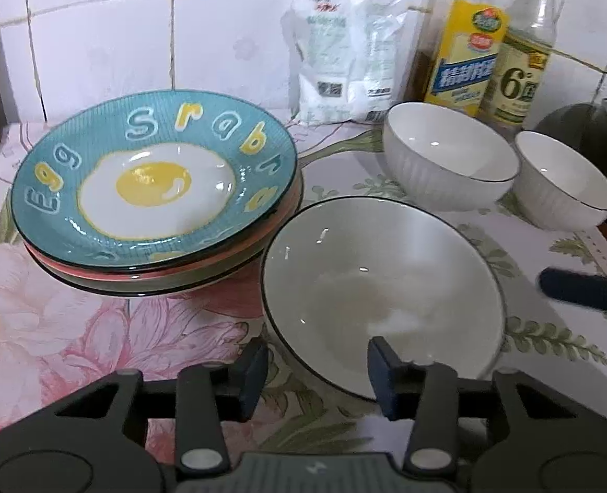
The z-distance from the camera to point x=323, y=452 is 0.172 m.
In camera coordinates, point x=119, y=290 has a depth of 0.180 m.
Along the camera's viewing axis, point x=188, y=239 is 0.225 m out.
